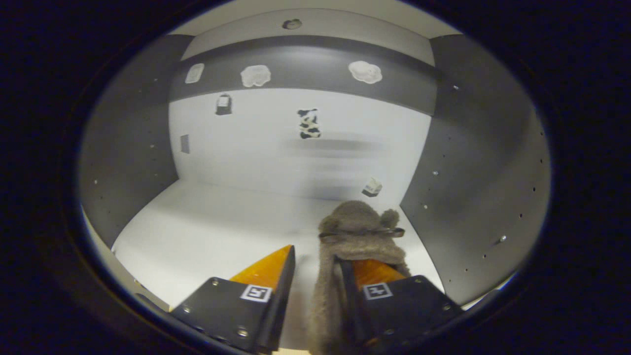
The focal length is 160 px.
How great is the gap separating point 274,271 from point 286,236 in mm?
104

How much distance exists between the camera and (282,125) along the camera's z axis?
0.711 feet

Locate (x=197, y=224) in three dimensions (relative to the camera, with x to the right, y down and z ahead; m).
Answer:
(-0.175, 0.072, 0.175)

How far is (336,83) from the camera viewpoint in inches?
7.21

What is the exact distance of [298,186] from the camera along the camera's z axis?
0.267 metres

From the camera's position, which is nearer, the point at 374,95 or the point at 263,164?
the point at 374,95

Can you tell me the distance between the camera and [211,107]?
0.633 ft

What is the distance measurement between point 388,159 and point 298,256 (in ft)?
0.695

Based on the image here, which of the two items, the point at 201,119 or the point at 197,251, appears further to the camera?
the point at 201,119

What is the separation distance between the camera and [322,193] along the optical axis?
0.898ft

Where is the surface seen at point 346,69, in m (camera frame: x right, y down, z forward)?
(0.042, -0.183, 0.171)

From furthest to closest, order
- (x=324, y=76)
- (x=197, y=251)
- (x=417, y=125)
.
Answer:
(x=417, y=125), (x=324, y=76), (x=197, y=251)

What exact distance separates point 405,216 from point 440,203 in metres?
0.093

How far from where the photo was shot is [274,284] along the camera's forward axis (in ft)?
0.243

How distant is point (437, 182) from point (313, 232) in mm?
201

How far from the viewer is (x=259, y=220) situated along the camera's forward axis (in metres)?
0.212

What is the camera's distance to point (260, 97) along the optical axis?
0.631ft

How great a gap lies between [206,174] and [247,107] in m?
0.169

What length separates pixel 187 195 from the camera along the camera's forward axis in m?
0.223

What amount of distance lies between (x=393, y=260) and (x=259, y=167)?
0.778 ft

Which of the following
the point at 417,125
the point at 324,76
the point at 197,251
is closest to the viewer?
the point at 197,251

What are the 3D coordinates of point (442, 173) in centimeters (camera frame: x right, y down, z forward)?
(18.2, -1.2, 17.5)

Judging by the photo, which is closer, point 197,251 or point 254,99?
point 197,251
